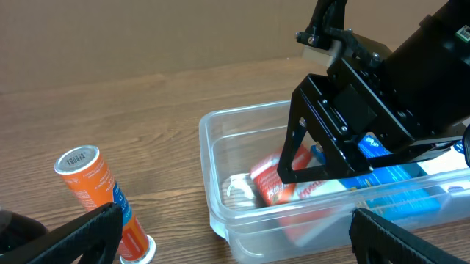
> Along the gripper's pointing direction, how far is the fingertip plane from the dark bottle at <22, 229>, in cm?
6.6
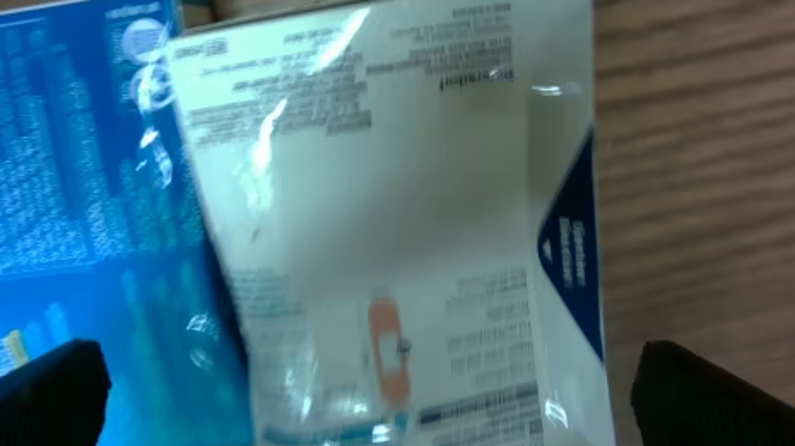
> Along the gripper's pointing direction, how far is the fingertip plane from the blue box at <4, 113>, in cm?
3.9
